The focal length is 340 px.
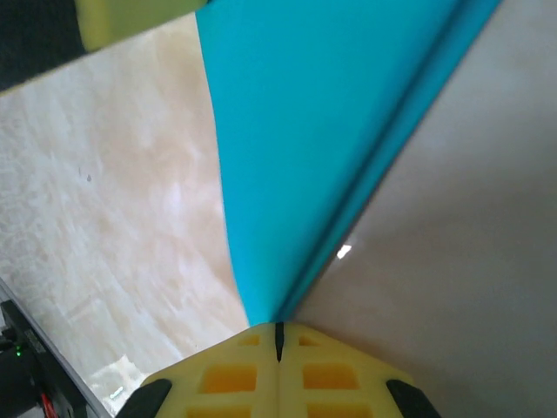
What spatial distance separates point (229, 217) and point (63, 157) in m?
0.126

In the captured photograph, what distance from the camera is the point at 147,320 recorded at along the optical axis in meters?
0.159

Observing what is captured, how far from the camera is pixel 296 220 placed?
0.084 metres

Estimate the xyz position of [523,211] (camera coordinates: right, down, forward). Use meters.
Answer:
(0.039, 0.000, 0.055)

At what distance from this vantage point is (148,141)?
12.1 centimetres

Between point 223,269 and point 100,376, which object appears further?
point 100,376

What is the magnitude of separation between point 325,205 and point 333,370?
0.035 m

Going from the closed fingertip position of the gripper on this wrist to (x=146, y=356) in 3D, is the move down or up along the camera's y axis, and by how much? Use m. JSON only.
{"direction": "down", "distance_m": 0.037}

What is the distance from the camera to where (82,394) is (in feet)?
0.925

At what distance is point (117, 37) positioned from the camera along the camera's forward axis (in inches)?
2.46

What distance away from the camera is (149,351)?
0.166 meters

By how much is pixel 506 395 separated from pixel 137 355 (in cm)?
16.9

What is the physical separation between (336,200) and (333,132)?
1.5 centimetres

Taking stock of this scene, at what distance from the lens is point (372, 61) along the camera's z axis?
0.062 m

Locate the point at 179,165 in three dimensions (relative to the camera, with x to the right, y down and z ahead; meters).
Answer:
(-0.032, -0.015, 0.112)

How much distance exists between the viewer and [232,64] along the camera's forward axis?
85 millimetres

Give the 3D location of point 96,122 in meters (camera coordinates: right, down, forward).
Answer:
(-0.077, -0.038, 0.143)

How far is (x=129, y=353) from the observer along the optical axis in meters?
0.185

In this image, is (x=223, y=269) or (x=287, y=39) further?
(x=223, y=269)

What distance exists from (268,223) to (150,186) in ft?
0.197

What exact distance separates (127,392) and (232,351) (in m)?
0.170

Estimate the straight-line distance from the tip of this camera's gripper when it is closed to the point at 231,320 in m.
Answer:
0.027

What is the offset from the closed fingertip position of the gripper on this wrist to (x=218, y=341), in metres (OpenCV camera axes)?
(-0.023, 0.011, 0.030)

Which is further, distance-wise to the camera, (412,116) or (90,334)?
(90,334)

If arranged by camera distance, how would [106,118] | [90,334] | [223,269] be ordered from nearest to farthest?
[223,269] → [106,118] → [90,334]

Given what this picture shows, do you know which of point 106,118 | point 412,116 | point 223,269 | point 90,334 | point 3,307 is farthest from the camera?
point 3,307

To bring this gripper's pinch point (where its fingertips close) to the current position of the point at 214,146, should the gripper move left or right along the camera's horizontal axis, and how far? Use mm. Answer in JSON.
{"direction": "left", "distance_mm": 19}
